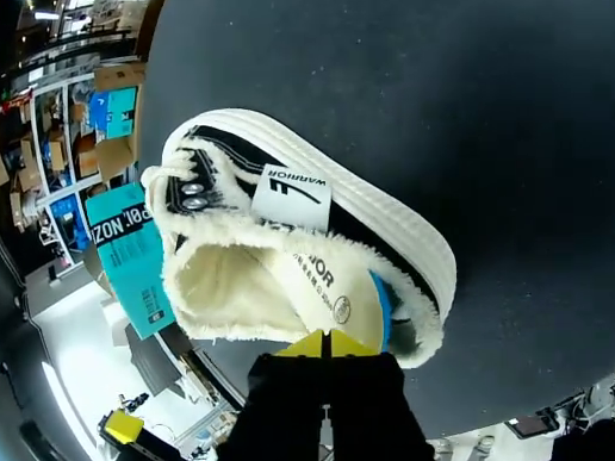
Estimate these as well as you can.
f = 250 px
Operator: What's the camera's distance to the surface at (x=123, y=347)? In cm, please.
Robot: Roughly 237.4 cm
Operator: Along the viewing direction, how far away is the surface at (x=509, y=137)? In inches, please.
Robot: Roughly 3.2 in
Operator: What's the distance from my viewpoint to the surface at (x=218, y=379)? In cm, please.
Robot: Roughly 106.1 cm
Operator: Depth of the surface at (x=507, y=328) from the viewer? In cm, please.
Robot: Roughly 10.6 cm
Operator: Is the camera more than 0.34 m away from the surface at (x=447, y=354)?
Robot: No
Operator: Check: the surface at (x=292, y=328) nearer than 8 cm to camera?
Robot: No
